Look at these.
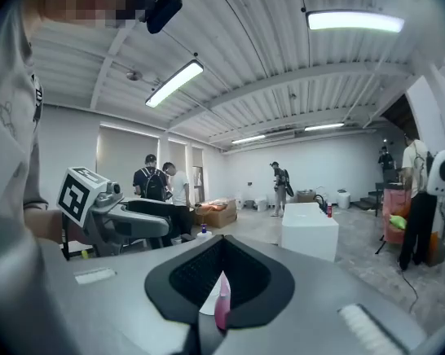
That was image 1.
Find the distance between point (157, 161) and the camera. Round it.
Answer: I'd estimate 10 ft.
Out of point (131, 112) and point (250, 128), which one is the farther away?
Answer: Point (250, 128) lies farther out.
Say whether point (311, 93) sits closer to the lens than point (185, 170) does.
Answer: Yes
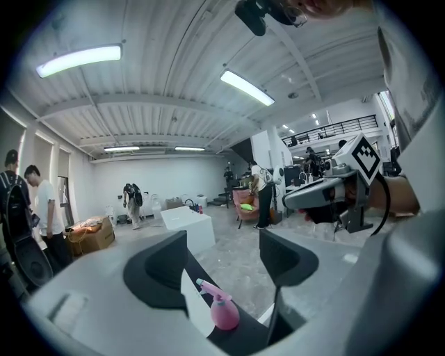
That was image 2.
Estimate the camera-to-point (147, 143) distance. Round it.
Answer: Estimated at 11 ft.
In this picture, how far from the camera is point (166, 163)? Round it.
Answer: 14 ft, roughly.
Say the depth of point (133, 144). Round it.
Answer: Roughly 10 ft.
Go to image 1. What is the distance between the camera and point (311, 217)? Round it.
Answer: About 5 ft.
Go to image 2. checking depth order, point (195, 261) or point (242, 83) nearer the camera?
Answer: Point (195, 261), I think.
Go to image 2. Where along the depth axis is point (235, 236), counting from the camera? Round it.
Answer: Roughly 7 ft.
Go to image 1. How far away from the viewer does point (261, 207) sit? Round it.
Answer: Approximately 14 ft.
